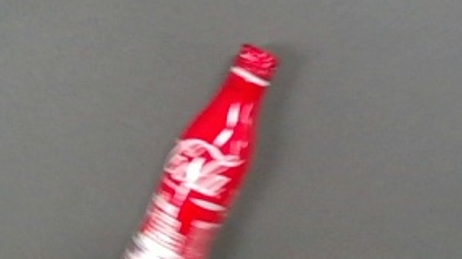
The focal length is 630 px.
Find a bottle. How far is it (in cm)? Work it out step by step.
Position in the image: (208, 162)
Edge pixels: (168, 155), (239, 187)
Apparent size = sqrt((239 - 168)^2 + (187 - 155)^2) = 78 px
Real size ≈ 5.3 cm
Depth = focal length * real size / apparent size = 630 * 5.3 / 78 = 42.8 cm
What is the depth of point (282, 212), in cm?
47.5
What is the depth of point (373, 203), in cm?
47.4
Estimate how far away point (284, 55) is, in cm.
45.3
